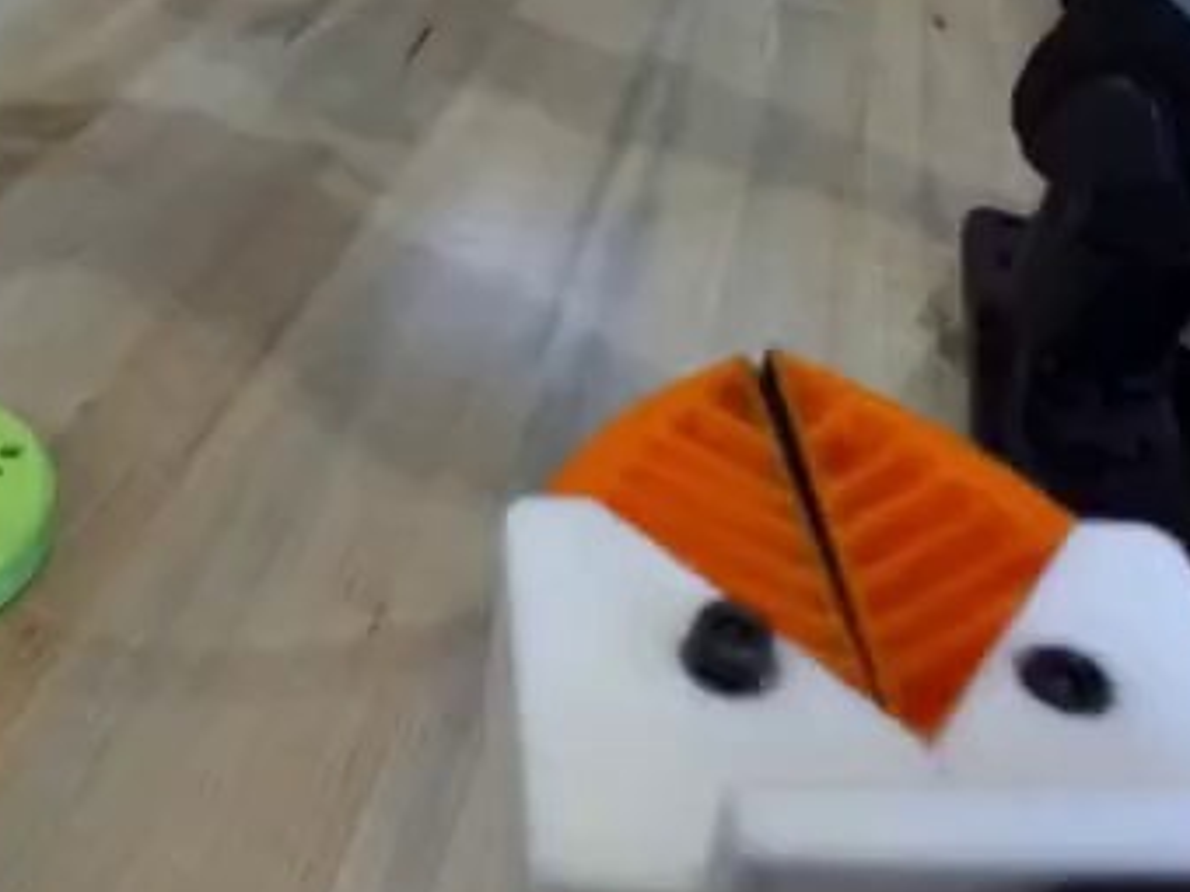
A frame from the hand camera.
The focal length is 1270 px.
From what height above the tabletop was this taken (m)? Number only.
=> 0.280
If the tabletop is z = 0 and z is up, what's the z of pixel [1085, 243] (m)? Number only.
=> 0.060
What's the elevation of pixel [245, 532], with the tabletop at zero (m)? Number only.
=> 0.000
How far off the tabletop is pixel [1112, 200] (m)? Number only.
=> 0.080
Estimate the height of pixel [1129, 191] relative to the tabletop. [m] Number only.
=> 0.084
